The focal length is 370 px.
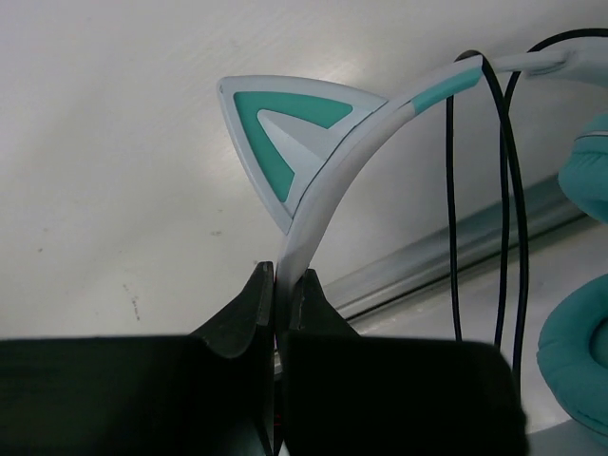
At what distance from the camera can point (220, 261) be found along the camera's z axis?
31.7 centimetres

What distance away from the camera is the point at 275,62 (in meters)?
0.248

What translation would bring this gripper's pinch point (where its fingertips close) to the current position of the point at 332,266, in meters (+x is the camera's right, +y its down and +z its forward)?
(0.028, 0.011, 0.147)

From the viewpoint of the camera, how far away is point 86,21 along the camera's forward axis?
0.265 meters

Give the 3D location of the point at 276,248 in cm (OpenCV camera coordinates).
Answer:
(-2.2, 1.4, 30.1)

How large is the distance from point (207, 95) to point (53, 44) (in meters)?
0.127

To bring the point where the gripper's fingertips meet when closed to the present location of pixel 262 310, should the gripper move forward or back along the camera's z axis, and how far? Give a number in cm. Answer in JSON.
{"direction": "back", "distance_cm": 5.5}

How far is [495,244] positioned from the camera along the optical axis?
26.3cm

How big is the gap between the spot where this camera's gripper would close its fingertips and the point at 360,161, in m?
0.055

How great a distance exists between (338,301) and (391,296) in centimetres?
4.3

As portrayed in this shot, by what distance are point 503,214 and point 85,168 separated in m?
0.327

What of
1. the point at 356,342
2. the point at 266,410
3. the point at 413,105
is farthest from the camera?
the point at 413,105

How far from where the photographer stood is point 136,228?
323mm

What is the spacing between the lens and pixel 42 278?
1.213 feet

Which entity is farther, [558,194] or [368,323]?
[368,323]

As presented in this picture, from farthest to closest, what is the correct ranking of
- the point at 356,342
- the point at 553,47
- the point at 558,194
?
the point at 558,194 → the point at 553,47 → the point at 356,342

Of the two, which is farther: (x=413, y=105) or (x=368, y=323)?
(x=368, y=323)

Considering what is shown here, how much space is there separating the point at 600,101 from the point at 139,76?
0.303 m

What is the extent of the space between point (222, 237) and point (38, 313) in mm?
244

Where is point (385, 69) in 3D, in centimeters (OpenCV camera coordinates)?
(5.2, -10.3, 23.6)

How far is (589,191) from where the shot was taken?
0.138 metres

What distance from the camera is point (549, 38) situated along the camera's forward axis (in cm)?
21.1

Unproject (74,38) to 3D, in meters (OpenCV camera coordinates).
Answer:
(-0.169, -0.142, 0.272)

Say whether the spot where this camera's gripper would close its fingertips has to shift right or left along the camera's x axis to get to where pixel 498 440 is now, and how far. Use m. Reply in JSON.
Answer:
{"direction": "right", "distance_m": 0.021}

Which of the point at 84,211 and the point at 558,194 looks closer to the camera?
the point at 558,194

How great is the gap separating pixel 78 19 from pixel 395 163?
25.0 centimetres

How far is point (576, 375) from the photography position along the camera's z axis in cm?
15.5
